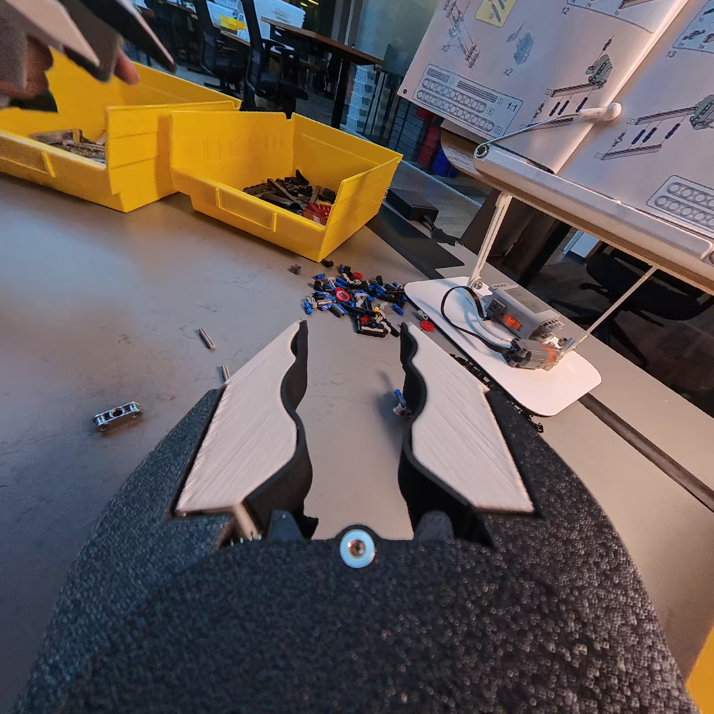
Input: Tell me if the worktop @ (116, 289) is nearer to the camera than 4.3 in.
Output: no
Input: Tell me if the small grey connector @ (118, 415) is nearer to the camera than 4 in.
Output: no
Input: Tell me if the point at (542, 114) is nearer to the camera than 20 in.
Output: yes
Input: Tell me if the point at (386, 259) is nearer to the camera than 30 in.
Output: yes
